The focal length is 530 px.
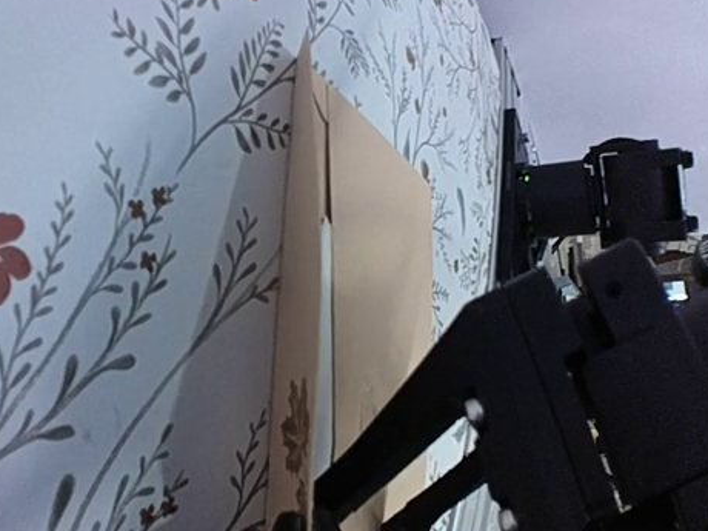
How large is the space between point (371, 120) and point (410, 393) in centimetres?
11.7

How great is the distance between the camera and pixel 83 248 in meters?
0.08

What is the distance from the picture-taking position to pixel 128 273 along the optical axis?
0.290ft

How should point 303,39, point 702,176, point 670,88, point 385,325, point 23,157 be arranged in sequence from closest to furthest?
point 23,157
point 303,39
point 385,325
point 702,176
point 670,88

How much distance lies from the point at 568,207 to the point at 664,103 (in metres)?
0.30

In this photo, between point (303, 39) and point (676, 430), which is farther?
point (303, 39)

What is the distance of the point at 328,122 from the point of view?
0.15m

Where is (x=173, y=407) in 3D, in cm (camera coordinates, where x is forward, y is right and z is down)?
(9.5, -3.5, 2.8)

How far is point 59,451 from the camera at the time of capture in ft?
0.23

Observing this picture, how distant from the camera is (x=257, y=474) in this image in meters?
0.12

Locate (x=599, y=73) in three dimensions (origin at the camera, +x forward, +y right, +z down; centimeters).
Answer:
(54.2, 29.0, -22.2)

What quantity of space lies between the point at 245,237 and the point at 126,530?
0.07 m

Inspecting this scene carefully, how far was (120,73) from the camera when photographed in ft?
0.29

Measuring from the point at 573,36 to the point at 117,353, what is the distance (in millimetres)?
579

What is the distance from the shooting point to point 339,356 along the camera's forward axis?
0.513ft

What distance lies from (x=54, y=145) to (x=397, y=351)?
0.472 feet

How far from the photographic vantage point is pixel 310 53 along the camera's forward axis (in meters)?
0.15

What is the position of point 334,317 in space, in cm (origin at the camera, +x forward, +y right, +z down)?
(15.4, -0.6, 1.5)

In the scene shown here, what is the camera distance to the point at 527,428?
0.09 metres

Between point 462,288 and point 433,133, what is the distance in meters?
0.08

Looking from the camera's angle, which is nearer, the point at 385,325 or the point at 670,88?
the point at 385,325

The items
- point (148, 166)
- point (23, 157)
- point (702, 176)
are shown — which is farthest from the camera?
point (702, 176)

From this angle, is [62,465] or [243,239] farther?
[243,239]
